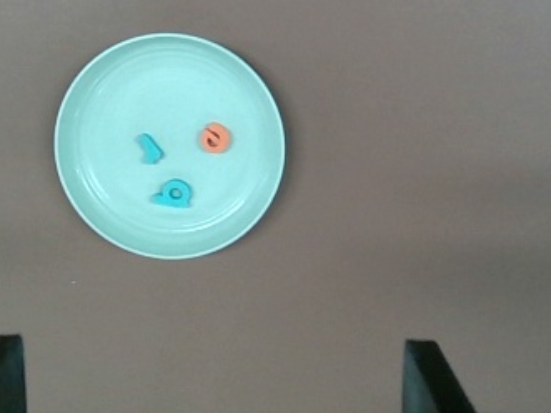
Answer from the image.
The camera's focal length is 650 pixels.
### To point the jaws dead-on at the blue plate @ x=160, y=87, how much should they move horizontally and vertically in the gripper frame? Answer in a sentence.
The alignment correction needed for the blue plate @ x=160, y=87 in the tool frame is 75 millimeters left and 40 millimeters up.

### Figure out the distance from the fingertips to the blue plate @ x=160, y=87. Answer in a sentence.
The blue plate @ x=160, y=87 lies roughly 421 millimeters from the fingertips.

